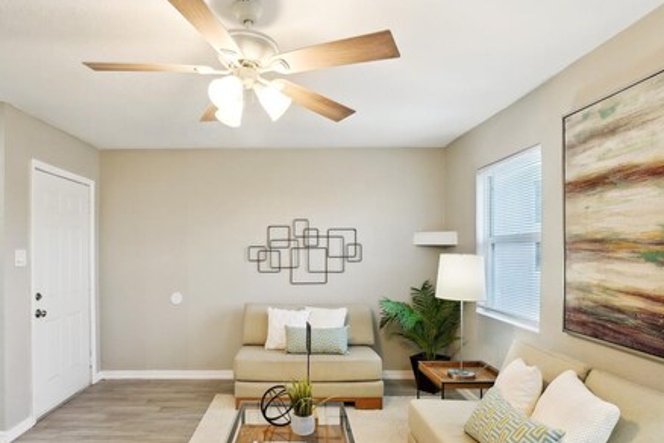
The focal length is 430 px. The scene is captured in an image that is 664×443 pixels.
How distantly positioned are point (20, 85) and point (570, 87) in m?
3.47

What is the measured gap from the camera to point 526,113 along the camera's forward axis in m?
3.23

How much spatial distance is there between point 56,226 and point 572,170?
4080mm

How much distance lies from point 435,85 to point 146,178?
3.22 meters

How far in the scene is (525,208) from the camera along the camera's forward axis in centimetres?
338

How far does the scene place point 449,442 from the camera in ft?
7.11

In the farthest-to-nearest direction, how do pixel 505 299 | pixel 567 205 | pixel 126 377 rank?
pixel 126 377 > pixel 505 299 > pixel 567 205

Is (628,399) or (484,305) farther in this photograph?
(484,305)

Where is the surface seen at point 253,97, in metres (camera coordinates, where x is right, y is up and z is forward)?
(-0.60, 0.92, 3.22)

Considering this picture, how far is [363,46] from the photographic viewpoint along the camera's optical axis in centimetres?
163

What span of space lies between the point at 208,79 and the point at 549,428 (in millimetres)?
2601

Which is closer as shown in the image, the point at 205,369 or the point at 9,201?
the point at 9,201

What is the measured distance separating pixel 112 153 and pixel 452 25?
3.87 meters

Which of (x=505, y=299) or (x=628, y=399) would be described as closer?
(x=628, y=399)

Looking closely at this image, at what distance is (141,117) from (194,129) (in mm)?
525

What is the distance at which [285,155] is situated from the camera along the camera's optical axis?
188 inches

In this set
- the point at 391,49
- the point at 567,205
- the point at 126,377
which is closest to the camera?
the point at 391,49

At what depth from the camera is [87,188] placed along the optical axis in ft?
14.1

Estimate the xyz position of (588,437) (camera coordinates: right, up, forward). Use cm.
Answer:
(104, -89, 182)

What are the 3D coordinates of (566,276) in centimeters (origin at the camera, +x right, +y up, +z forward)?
(138, -34, 270)

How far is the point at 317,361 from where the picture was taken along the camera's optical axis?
3772mm

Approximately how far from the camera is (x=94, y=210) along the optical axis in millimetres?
4432

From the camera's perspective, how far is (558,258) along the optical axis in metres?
2.80
